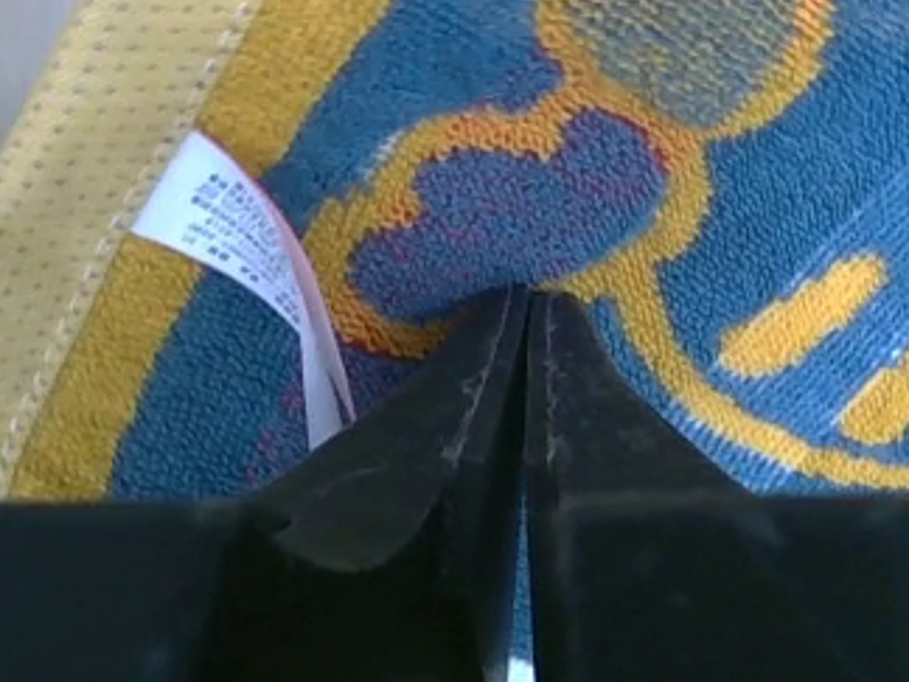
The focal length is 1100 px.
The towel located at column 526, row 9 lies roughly 42 millimeters from the fingertips.
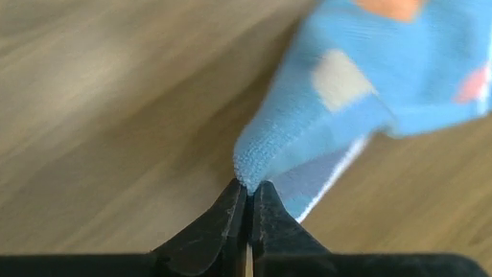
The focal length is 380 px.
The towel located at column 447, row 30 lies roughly 142 millimeters from the fingertips.
